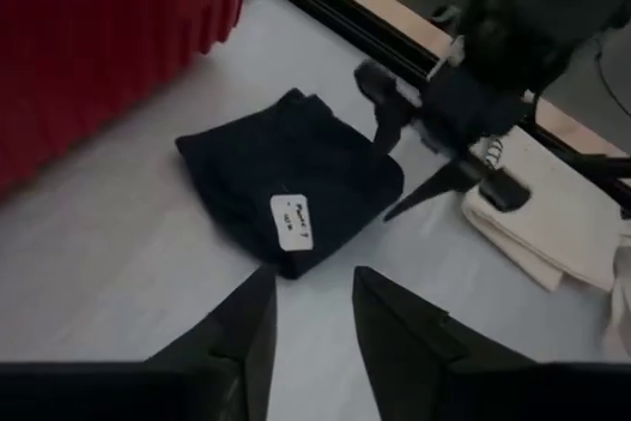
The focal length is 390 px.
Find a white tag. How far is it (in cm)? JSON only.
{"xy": [291, 222], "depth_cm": 35.6}
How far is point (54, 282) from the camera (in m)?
0.31
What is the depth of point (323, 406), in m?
0.32
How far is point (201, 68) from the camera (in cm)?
46.6
